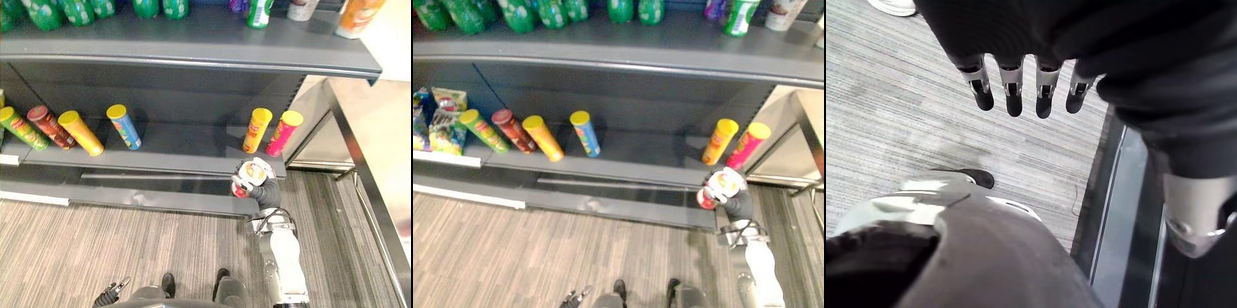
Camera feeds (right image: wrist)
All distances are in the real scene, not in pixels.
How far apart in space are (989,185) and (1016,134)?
17.9cm

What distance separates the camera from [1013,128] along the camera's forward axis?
61.3cm

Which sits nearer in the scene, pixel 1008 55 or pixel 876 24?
pixel 1008 55

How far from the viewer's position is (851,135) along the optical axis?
0.492 metres

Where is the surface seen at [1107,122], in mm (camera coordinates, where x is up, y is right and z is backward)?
(138, 259, -715)

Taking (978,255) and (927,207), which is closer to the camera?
(978,255)

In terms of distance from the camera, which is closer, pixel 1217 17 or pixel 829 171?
pixel 1217 17

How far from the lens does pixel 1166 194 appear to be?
0.087 m

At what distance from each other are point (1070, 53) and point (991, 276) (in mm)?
96

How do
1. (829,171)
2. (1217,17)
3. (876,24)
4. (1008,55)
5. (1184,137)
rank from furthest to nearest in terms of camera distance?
(876,24) → (829,171) → (1008,55) → (1184,137) → (1217,17)

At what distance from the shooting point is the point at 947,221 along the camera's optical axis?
0.118 meters

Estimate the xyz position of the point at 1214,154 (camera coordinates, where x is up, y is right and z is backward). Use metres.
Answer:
(0.002, 0.059, -0.064)

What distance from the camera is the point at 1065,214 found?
64.3 centimetres

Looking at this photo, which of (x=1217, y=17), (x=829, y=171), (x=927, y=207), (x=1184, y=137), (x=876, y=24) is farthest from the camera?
(x=876, y=24)

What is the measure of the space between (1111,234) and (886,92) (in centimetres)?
71.9

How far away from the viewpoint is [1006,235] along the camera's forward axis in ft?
0.385

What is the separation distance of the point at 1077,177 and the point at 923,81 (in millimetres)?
551

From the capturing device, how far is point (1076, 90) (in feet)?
0.461

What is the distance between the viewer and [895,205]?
0.146 metres

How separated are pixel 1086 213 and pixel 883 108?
67.4 cm

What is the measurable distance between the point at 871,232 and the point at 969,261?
53 millimetres

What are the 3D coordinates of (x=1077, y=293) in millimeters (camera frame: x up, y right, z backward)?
(-71, 21, -103)

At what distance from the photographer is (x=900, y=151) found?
1.713 ft
